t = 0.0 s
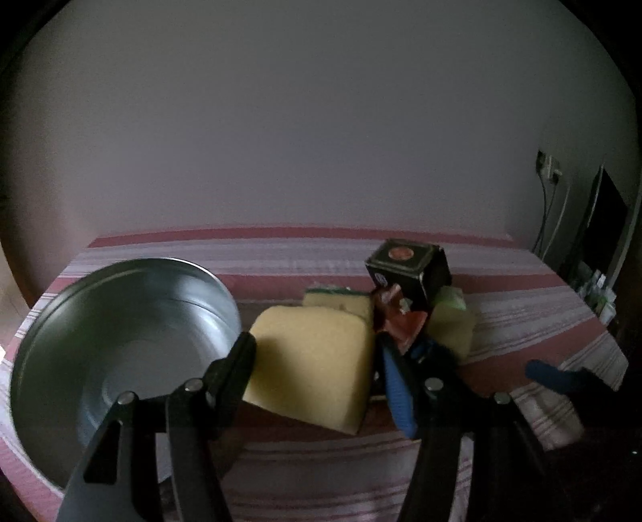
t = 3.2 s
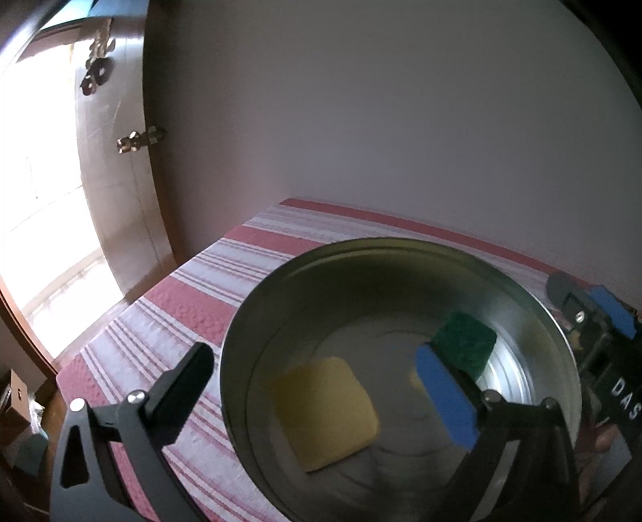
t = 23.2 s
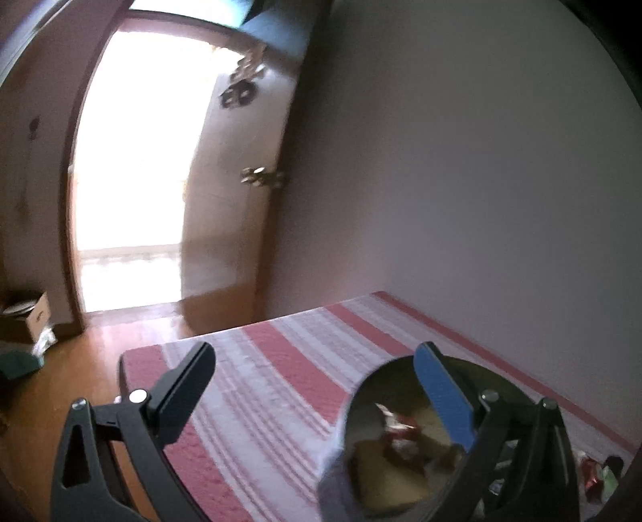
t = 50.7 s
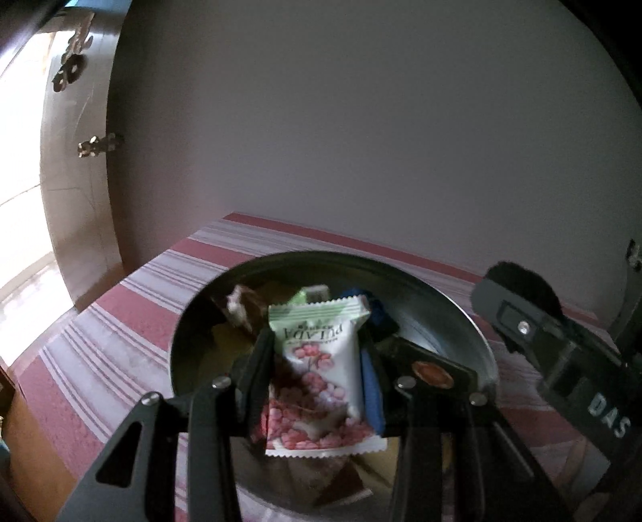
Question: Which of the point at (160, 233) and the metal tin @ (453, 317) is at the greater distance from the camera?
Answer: the point at (160, 233)

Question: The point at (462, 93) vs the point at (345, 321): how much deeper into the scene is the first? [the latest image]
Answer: around 7.1 inches

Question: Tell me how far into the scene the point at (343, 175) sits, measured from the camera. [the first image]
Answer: around 18.0 inches

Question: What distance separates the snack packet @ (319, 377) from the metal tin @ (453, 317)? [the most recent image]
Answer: around 6.9 inches

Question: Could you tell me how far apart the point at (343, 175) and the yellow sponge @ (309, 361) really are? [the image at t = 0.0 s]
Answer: around 16.9 inches

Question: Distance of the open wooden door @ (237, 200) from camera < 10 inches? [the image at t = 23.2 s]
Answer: nope

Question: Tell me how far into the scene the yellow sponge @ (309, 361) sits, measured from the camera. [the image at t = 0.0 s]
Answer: around 4.0 inches

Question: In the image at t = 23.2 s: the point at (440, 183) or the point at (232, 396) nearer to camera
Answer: the point at (232, 396)

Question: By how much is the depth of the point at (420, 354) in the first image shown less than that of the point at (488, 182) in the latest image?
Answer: 6.5 inches

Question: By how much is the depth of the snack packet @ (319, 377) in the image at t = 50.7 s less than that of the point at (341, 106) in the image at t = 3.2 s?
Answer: 11.0 inches

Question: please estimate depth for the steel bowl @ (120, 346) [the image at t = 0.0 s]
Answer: around 8.1 inches

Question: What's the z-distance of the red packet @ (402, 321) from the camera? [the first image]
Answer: around 8.3 inches

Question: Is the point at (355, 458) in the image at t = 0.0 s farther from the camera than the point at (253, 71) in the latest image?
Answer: nope

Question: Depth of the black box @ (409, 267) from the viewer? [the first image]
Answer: around 9.8 inches

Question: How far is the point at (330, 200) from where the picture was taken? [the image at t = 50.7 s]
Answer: around 18.7 inches

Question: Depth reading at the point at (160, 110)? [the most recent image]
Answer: around 17.5 inches

